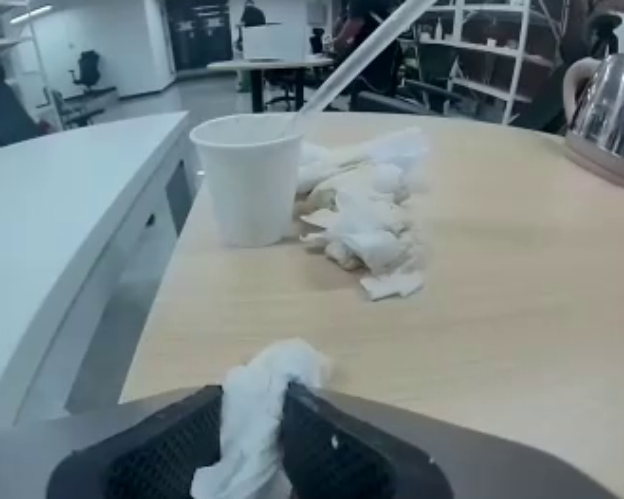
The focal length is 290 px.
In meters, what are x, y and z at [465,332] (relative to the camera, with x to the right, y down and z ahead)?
(0.079, 0.042, 0.140)

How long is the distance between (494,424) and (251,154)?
0.548ft

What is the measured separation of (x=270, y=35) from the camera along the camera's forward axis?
5.558ft

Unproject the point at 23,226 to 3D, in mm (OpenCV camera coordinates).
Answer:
(-259, -22, 180)

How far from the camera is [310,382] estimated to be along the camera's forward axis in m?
0.11

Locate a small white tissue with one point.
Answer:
[258, 433]

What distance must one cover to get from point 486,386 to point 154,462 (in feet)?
0.44

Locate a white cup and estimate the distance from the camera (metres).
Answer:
[249,179], 0.151 metres

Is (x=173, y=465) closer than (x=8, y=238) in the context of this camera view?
Yes

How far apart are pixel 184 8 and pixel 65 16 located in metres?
2.54

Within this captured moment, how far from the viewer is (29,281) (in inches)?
5.25

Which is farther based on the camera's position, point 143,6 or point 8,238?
point 143,6

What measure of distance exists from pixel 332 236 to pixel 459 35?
3.84 m

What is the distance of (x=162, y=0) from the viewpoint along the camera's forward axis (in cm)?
443.4

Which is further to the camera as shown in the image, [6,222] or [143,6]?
[143,6]

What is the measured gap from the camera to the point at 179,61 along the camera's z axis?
508.1 cm

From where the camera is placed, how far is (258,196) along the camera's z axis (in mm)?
159

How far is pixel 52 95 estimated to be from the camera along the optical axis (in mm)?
2279

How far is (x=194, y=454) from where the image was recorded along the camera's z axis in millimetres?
77
